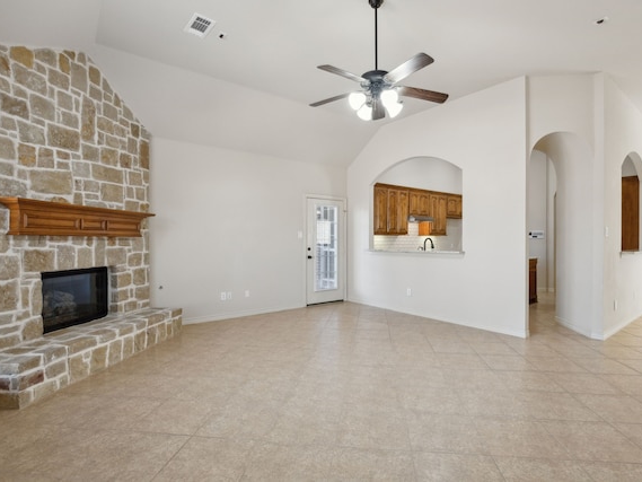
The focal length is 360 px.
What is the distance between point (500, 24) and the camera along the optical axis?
335 cm

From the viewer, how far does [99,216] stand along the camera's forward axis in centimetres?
409

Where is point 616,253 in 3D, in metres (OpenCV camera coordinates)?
(3.96, 0.17, 4.66)

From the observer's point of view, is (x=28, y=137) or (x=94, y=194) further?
(x=94, y=194)

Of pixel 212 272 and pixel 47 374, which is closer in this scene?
pixel 47 374

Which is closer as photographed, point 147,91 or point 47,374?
point 47,374

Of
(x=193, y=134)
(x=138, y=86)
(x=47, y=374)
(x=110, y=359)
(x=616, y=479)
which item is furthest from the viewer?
(x=193, y=134)

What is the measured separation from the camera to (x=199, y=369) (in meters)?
3.57

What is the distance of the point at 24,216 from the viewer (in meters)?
3.27

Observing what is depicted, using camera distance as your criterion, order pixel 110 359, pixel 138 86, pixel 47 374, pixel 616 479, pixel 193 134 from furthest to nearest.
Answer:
pixel 193 134, pixel 138 86, pixel 110 359, pixel 47 374, pixel 616 479

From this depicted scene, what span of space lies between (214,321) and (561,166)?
5556 millimetres

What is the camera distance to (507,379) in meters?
3.19

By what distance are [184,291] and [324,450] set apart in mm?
3817

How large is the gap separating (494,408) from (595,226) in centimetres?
310

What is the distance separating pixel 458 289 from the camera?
5215mm

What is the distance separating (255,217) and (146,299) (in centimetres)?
211

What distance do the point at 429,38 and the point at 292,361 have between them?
363cm

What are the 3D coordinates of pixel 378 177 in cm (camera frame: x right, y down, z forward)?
(108, -119, 667)

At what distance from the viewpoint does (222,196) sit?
576cm

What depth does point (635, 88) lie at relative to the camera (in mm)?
4693

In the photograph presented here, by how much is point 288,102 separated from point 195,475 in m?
4.81

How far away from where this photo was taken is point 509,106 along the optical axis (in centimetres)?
457

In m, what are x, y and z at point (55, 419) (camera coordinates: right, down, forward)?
(-1.89, 1.28, 2.63)
